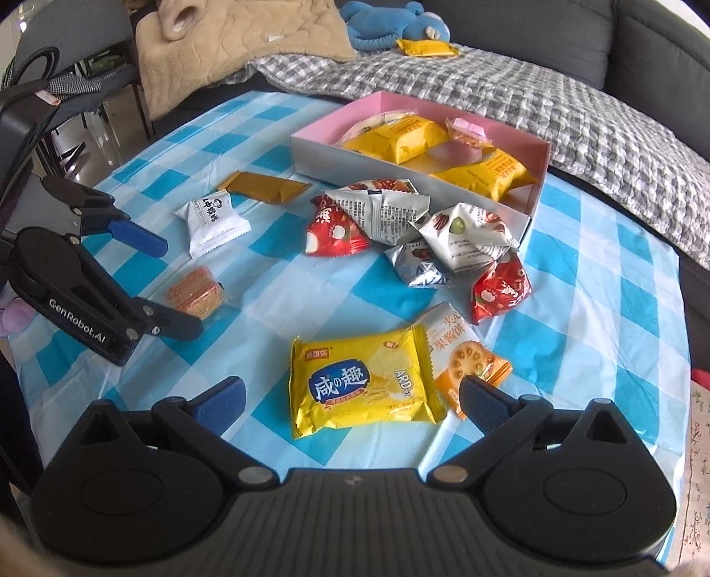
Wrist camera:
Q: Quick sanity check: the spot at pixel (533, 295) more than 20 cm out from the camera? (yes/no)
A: yes
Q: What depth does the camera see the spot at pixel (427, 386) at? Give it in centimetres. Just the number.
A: 17.9
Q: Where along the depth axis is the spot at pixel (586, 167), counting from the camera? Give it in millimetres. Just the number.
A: 328
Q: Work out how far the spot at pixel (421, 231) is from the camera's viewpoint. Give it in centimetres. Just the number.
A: 21.6
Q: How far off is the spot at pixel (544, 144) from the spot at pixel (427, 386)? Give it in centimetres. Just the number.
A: 35.0
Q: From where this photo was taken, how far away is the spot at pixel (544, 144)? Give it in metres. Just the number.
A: 0.329
